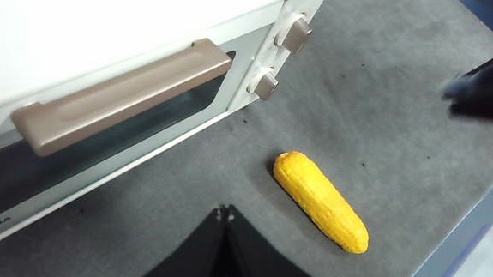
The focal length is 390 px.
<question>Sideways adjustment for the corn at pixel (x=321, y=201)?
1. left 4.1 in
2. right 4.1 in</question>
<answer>2.</answer>
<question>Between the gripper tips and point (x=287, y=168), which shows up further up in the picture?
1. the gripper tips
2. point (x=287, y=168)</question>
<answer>2.</answer>
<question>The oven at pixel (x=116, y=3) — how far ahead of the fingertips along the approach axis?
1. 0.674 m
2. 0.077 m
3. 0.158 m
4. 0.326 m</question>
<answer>3.</answer>
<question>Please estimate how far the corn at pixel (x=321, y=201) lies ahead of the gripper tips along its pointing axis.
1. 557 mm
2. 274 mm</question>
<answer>2.</answer>
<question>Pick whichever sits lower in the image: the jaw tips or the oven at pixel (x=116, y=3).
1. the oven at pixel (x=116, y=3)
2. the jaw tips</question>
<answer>2.</answer>
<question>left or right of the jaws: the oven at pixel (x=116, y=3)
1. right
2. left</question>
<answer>2.</answer>
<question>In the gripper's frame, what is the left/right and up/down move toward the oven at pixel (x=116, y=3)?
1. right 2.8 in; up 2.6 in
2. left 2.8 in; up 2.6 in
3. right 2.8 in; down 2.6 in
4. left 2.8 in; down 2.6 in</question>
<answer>2.</answer>
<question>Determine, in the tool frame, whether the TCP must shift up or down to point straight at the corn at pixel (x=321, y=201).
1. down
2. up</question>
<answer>1.</answer>
